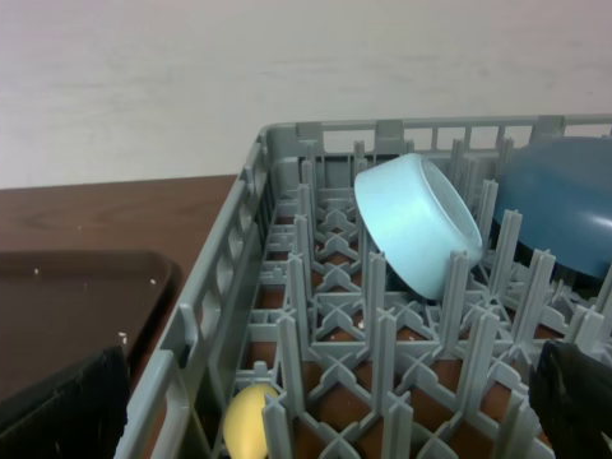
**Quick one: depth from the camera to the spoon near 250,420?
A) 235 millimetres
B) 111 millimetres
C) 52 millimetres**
A)

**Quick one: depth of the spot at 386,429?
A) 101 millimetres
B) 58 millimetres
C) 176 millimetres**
C)

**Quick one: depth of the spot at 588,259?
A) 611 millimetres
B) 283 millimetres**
B)

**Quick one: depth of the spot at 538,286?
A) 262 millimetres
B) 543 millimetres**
A)

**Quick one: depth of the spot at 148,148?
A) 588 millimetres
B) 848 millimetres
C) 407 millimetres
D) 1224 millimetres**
A)

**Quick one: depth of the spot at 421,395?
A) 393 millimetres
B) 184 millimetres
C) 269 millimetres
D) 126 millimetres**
C)

